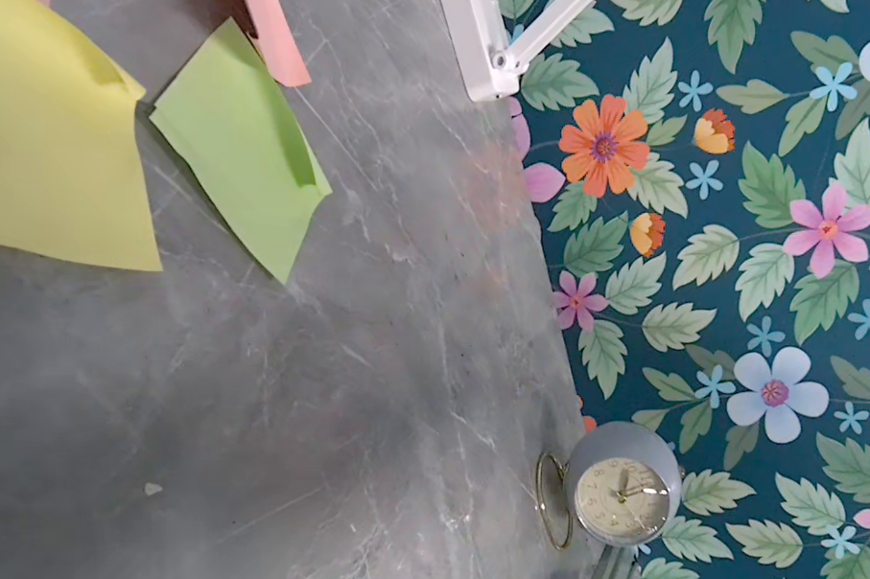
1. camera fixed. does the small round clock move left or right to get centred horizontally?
left
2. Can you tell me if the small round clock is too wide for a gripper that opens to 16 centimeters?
No.
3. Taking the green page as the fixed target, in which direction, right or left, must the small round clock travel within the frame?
left
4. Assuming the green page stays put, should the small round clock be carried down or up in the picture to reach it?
up
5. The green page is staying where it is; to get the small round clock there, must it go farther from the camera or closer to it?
closer
